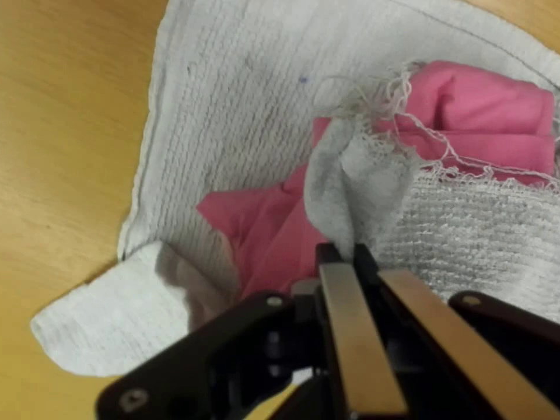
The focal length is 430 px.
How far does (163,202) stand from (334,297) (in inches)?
7.99

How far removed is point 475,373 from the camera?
85 mm

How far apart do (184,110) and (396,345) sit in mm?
199

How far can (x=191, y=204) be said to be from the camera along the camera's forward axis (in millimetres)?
294

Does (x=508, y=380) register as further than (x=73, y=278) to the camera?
No

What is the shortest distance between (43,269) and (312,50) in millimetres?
248

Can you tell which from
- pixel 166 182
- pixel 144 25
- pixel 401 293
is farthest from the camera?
pixel 166 182

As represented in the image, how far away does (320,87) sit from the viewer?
26.0 cm

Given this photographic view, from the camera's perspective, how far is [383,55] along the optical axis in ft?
0.83

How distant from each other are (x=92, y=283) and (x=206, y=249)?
0.296ft

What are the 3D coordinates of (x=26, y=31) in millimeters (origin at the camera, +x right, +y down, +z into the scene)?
(-149, -105, 246)

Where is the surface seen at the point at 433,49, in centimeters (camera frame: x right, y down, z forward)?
(8.9, -9.3, 25.1)

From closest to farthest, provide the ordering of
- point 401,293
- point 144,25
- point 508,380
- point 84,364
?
point 508,380
point 401,293
point 144,25
point 84,364

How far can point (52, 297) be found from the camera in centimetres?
32.5

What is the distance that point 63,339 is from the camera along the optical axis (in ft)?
1.06

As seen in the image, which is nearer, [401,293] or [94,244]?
[401,293]

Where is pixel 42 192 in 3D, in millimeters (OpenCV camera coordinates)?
(-165, -12, 292)

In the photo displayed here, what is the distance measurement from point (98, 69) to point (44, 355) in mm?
240

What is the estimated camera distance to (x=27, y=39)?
0.815 ft

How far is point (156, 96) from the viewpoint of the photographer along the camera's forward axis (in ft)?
0.86

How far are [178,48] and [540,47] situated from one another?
0.21 meters

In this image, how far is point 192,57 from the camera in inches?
9.88

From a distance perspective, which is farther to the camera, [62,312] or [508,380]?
[62,312]
